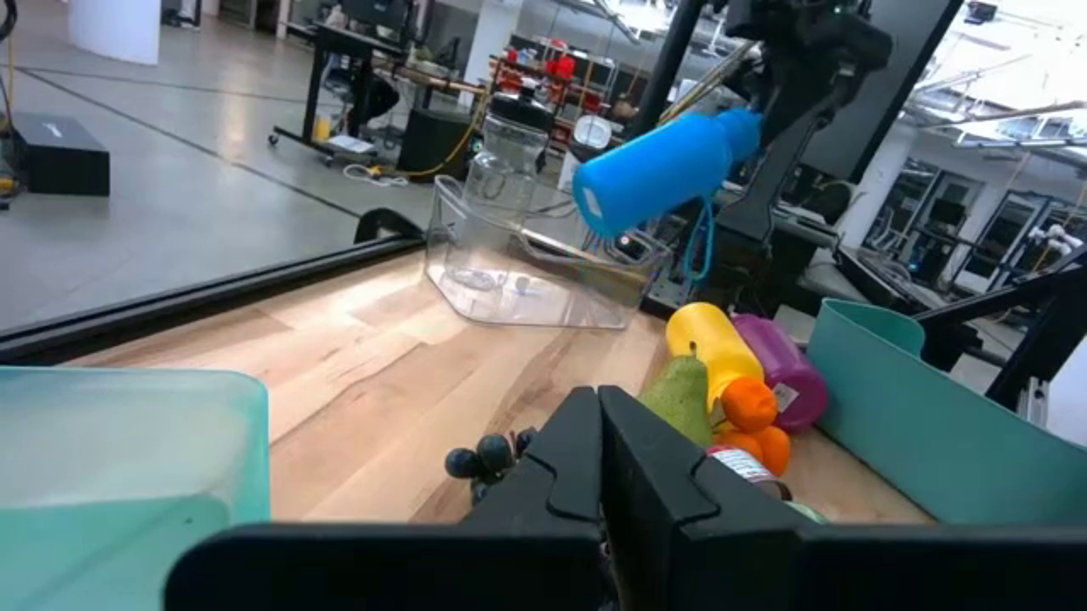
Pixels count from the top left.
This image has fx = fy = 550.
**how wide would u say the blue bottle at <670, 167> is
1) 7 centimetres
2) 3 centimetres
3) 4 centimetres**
1)

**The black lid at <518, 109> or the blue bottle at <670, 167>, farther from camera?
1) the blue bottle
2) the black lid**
2)

